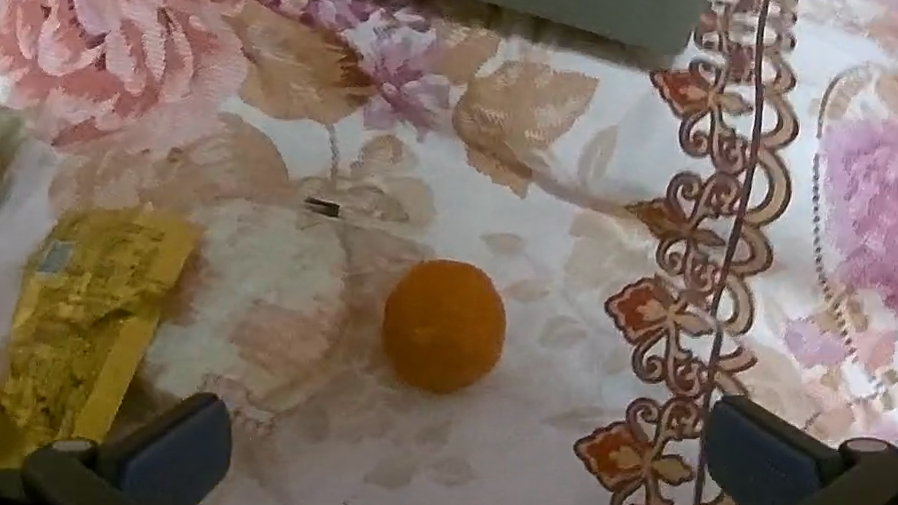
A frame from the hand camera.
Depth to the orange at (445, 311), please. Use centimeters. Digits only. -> 20.1
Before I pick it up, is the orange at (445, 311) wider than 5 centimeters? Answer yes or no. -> no
